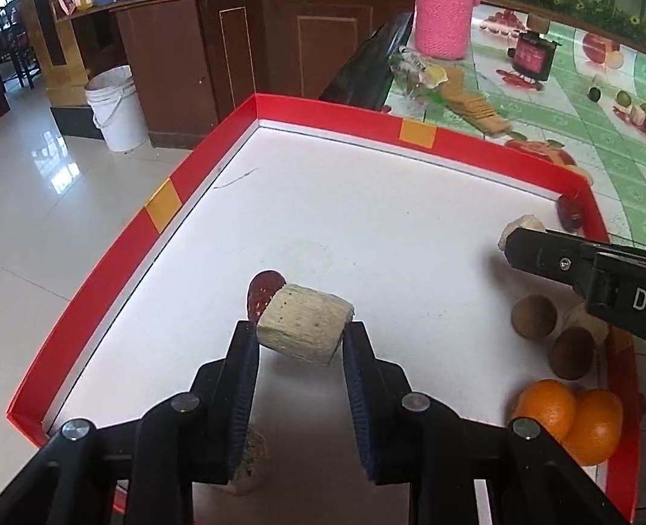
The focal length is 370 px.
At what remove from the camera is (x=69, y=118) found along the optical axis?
1.647 metres

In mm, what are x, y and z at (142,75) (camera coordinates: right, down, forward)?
(-766, -790, 1305)

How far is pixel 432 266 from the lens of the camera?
19.4cm

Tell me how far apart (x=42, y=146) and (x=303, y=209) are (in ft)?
7.740

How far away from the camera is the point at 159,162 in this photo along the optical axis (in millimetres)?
1534

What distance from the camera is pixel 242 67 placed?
1295 millimetres

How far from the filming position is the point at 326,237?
203 millimetres

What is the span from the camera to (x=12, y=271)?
1121mm

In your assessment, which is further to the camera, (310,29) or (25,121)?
(25,121)

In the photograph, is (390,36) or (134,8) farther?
(134,8)

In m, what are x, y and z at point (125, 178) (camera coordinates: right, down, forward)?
(-0.882, -0.367, 1.473)

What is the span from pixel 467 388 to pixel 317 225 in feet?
0.387

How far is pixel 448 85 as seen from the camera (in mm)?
319

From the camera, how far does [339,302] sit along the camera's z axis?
0.117m

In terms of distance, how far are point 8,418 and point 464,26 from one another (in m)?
0.558

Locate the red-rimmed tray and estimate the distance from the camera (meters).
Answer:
(96, 274), 0.147 meters

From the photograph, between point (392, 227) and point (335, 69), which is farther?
point (335, 69)

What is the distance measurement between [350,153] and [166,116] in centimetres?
150.9
